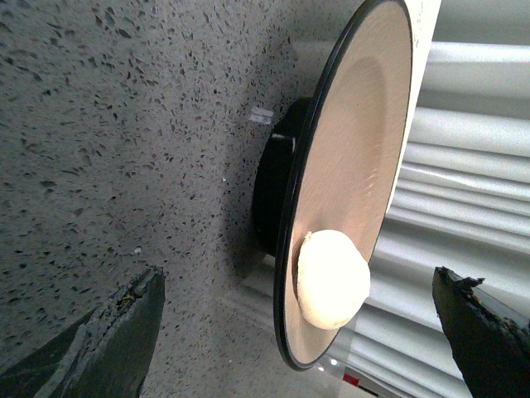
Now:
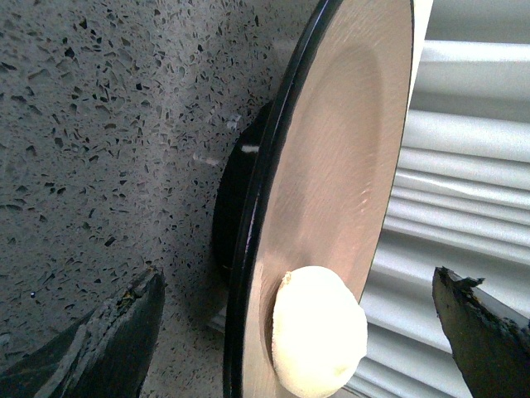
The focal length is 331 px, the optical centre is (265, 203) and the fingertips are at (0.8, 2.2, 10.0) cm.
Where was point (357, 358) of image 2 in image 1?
[361, 297]
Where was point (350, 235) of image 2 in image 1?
[359, 214]
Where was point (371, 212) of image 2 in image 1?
[377, 195]
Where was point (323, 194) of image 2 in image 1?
[336, 175]
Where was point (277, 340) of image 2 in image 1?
[302, 280]
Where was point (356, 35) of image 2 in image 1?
[365, 50]
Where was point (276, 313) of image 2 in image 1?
[300, 261]
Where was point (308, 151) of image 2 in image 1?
[325, 140]
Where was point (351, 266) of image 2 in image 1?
[359, 240]
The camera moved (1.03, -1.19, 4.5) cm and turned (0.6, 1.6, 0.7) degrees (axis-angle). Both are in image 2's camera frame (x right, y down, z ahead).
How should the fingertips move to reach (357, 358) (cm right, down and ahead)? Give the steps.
In image 1: (361, 297)
Lens distortion: small
Corrected for the turn = (361, 297) rotated by (-0.6, -1.6, -0.7) degrees = (352, 299)
Shift in y = 299 - 358 = -59 px
Pixels from centre = 299 - 203 = 96 px
Depth = (focal length × move down - pixels from centre × move ahead) / shift = (331 × (-1.19) - 96 × 4.5) / (-59) = (-393.89 - 432) / (-59) = -825.89 / (-59) = 14.0 cm
Right of the camera = (x - centre x) × depth / focal length = (357 - 265) × 14.0 / 331 = 3.9 cm
Down from the camera = (y - centre y) × depth / focal length = (358 - 203) × 14.0 / 331 = 6.6 cm
Offset = (right, down, depth) - fingertips = (3.9, 6.6, 14.0) - (0.8, 2.2, 10.0) = (3.1, 4.4, 4.0) cm
Would closing now pinch that exact spot? no
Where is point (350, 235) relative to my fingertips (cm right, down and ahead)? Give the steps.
In image 1: (359, 214)
Lens distortion: small
Corrected for the turn = (359, 214) rotated by (-0.6, -1.6, -0.7) degrees = (349, 216)
Shift in y = 216 - 235 = -19 px
Pixels from centre = 216 - 203 = 13 px
Depth = (focal length × move down - pixels from centre × move ahead) / shift = (331 × (-1.19) - 13 × 4.5) / (-19) = (-393.89 - 58.5) / (-19) = -452.39 / (-19) = 23.8 cm
Right of the camera = (x - centre x) × depth / focal length = (350 - 265) × 23.8 / 331 = 6.1 cm
Down from the camera = (y - centre y) × depth / focal length = (235 - 203) × 23.8 / 331 = 2.3 cm
Offset = (right, down, depth) - fingertips = (6.1, 2.3, 23.8) - (0.8, 2.2, 10.0) = (5.3, 0.1, 13.8) cm
Would closing now pinch that exact spot? no
